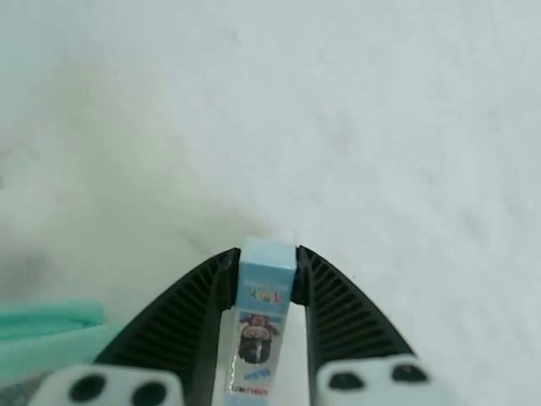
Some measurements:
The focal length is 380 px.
Q: Report the depth value at point 326,283.
A: The camera is separated from point 326,283 by 117 mm.
Q: what is distance of point 376,328 to the camera
A: Point 376,328 has a depth from the camera of 97 mm.
Q: depth from camera for point 31,232
A: The photo places point 31,232 at a depth of 181 mm.
